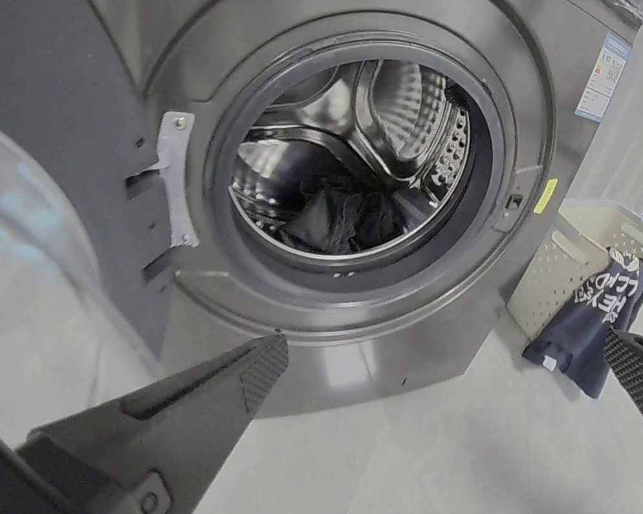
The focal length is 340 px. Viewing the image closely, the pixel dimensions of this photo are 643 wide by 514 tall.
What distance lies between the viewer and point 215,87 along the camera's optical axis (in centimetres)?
24.8

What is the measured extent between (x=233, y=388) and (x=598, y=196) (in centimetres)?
180.5

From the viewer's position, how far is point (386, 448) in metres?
0.587

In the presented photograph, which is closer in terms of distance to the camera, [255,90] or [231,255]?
[255,90]

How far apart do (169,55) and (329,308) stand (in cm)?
31.6

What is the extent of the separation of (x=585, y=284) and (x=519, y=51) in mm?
550

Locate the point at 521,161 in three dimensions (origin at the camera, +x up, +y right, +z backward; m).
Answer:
(0.107, 0.234, -0.338)

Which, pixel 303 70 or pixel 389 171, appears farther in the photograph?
pixel 389 171

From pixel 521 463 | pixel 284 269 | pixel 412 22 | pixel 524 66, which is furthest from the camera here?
pixel 521 463

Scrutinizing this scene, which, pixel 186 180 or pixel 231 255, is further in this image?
pixel 231 255

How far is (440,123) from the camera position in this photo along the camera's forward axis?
59.0 centimetres

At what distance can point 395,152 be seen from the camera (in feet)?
2.065

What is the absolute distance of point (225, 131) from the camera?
26.8 centimetres

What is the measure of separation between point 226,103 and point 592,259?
27.89 inches

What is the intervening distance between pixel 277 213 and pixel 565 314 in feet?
2.060

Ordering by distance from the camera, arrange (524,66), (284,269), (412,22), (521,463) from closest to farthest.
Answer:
1. (412,22)
2. (524,66)
3. (284,269)
4. (521,463)

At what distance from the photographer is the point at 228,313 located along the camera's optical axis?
1.350 ft

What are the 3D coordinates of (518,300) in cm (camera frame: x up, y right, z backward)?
(-14.1, 50.8, -80.5)

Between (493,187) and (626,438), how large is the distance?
731mm

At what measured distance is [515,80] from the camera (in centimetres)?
26.5

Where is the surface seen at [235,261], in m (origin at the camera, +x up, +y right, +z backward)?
(-0.006, -0.088, -0.362)

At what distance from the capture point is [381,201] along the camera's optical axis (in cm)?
55.9

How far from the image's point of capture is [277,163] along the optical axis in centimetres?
60.8
